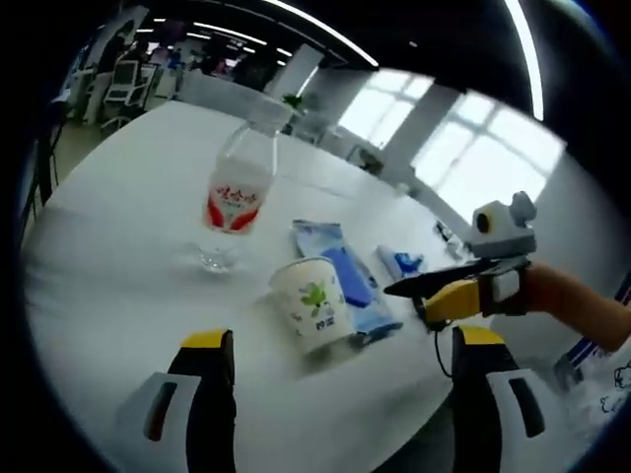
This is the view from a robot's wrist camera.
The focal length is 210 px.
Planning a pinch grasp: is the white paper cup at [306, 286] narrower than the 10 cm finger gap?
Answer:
yes
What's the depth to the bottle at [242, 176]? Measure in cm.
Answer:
approximately 14.0 cm
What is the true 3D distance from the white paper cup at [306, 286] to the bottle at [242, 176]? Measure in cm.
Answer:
approximately 10.7 cm
